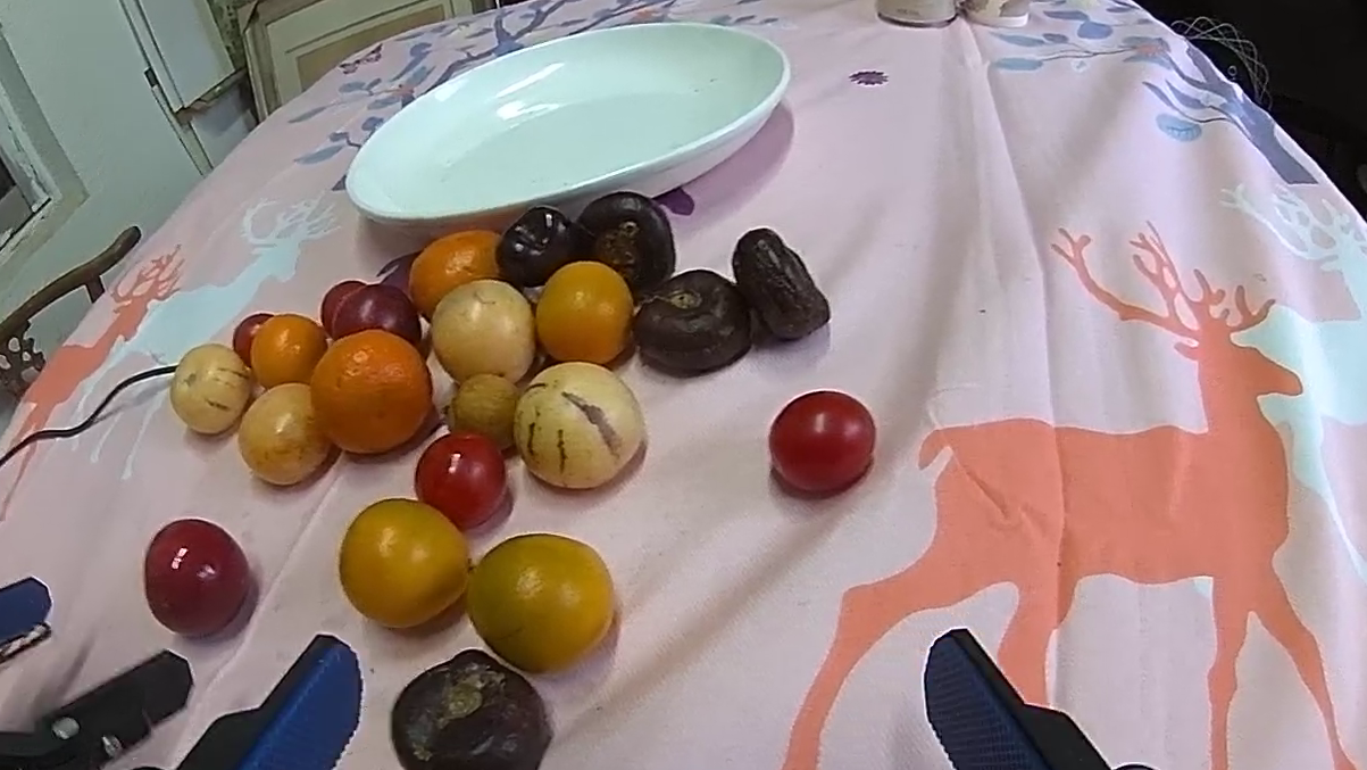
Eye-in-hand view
**Reading the image from its left edge, does the red plum come later than the lone red tomato seen at x=822, y=441?**
no

**If this image were split down the middle into two tiles, which tile would lack the red plum, right or left?**
right

**Scanning upward from the bottom edge of the image, which of the red plum or the dark purple fruit seen at x=468, y=727 do you hit last?**
the red plum

**Copying the photo's arrangement of the dark purple fruit seen at x=468, y=727 and the lone red tomato seen at x=822, y=441 onto a shelf, which side would the dark purple fruit seen at x=468, y=727 occupy, left or right?**
left

